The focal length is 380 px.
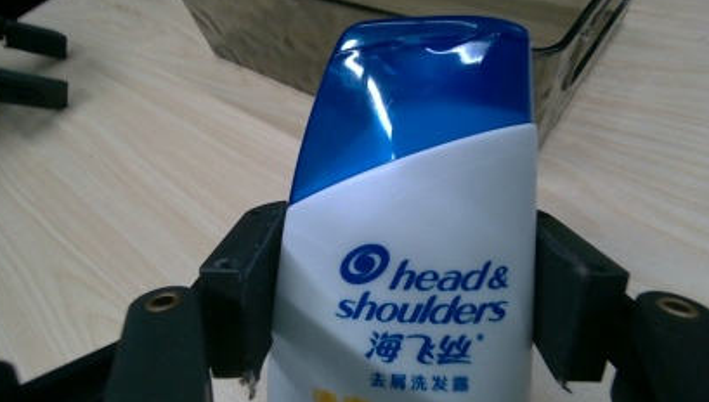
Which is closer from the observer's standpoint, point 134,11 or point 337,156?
point 337,156

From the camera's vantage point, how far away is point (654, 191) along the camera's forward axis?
0.17m

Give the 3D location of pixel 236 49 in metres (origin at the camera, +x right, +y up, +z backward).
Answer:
(-0.085, 0.109, -0.269)

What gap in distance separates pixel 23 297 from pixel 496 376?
0.831 ft

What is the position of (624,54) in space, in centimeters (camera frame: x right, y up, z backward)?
(16.0, 8.7, -22.0)

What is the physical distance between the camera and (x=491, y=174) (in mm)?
72

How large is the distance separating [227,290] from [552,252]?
63mm

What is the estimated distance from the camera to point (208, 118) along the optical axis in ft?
0.86

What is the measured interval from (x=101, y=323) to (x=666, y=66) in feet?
1.10

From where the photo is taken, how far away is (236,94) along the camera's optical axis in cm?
27.1

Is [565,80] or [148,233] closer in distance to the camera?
[565,80]

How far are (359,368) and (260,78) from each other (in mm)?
243

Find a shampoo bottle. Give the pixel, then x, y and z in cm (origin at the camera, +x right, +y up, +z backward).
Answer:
[415,252], at (1.2, -1.0, -7.3)

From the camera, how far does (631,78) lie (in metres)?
0.21

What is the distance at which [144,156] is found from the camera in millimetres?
254

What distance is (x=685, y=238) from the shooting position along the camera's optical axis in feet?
0.52

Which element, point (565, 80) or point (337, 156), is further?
point (565, 80)

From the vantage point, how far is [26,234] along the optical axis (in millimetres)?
237
